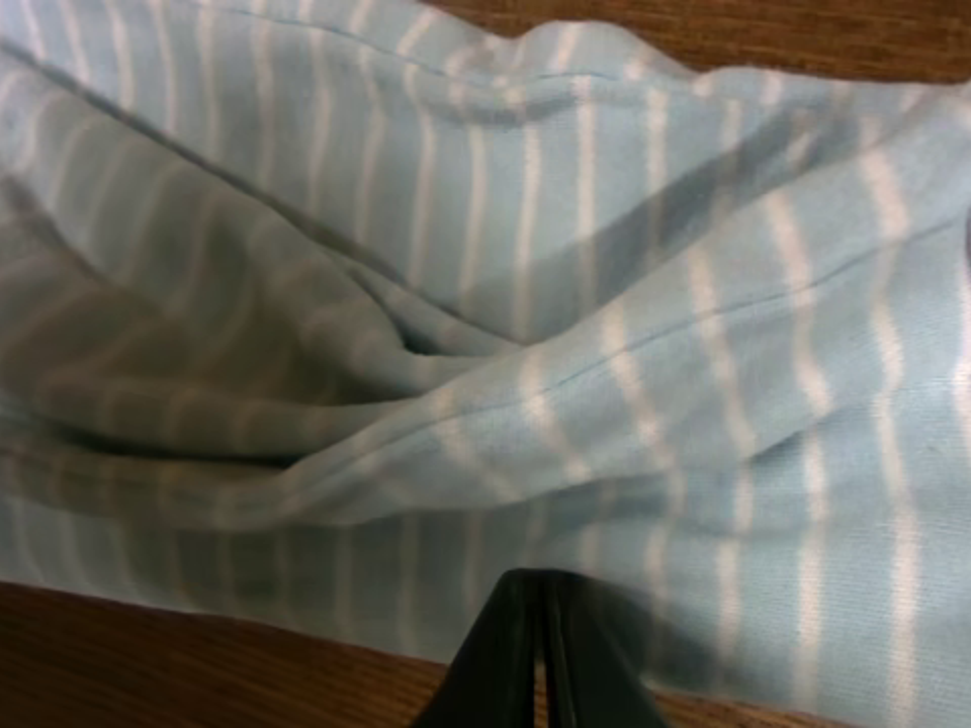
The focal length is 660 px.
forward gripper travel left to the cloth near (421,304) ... 1.0 inches
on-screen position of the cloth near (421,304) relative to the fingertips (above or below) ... above
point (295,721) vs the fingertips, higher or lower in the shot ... lower
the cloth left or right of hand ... left
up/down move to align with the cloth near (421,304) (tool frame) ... up 1.4 inches
